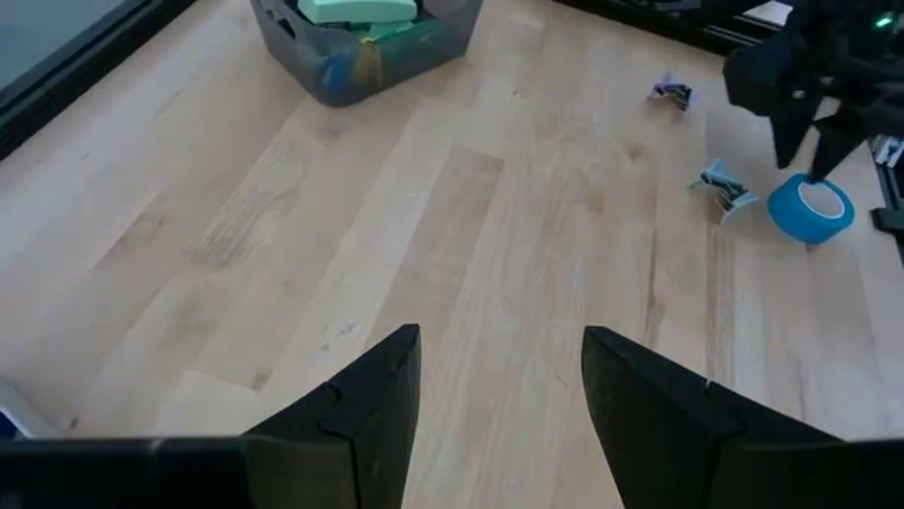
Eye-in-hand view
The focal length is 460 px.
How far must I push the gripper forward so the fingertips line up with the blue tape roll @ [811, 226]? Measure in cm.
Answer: 28.5 centimetres
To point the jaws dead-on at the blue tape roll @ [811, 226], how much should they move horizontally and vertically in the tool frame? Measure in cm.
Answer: Right 29.9 centimetres, then down 5.3 centimetres
